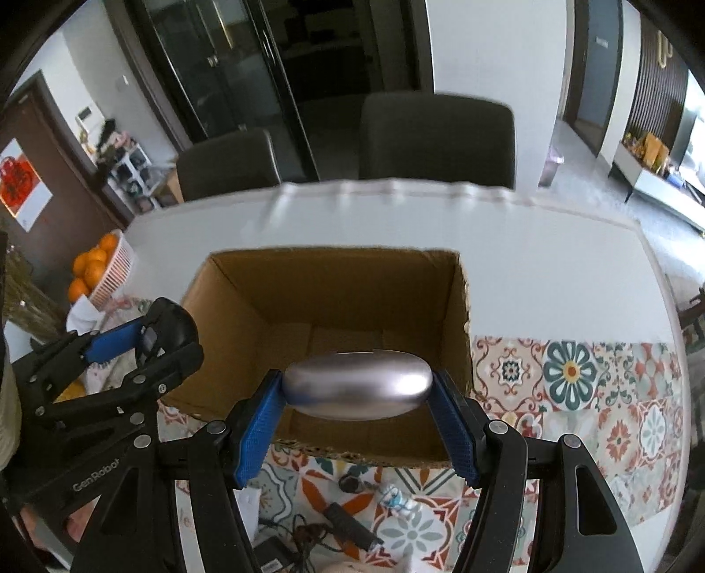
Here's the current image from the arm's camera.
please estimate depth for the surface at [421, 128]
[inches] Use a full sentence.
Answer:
From where the picture was taken, the surface at [421, 128] is about 20.3 in away.
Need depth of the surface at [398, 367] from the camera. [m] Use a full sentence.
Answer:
The range from the camera to the surface at [398, 367] is 0.101 m.
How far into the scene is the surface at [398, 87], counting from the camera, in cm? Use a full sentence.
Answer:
The z-distance from the camera to the surface at [398, 87] is 105.2 cm.
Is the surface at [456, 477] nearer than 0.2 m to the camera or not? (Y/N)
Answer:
N.
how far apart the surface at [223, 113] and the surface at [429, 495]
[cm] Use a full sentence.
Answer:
Going straight from the surface at [223, 113] to the surface at [429, 495] covers 188.7 cm.
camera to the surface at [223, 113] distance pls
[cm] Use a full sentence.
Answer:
The z-distance from the camera to the surface at [223, 113] is 119.7 cm.
